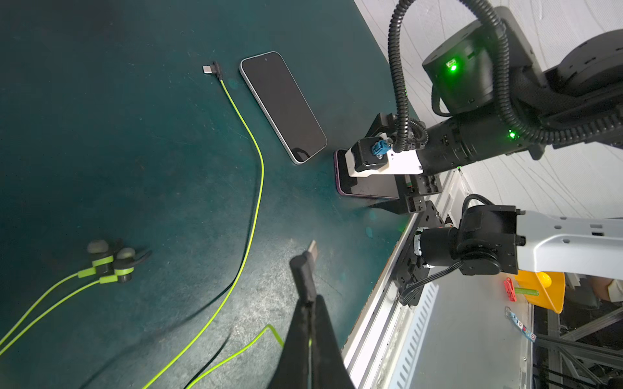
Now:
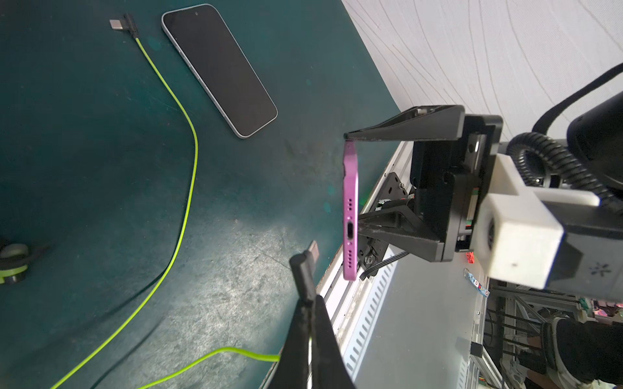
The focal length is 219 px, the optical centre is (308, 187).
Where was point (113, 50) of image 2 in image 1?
[203, 89]
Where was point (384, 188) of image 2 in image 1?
[421, 216]
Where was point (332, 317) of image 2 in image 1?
[375, 345]
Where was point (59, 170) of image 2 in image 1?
[160, 187]
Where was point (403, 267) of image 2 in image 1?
[444, 297]
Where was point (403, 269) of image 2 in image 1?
[444, 299]
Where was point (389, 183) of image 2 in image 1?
[426, 211]
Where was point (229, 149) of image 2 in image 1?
[287, 173]
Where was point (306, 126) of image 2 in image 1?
hidden
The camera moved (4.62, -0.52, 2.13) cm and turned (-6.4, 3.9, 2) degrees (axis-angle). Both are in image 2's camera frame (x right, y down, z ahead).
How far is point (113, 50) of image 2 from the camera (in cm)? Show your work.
Match in image 1: (203, 89)
Lens distortion: small, but non-square pixels can throw off triangulation
Depth ≈ 21.0 cm
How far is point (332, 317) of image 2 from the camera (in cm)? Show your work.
Match in image 1: (375, 345)
Lens distortion: small, but non-square pixels can throw off triangulation
Depth ≈ 32.0 cm
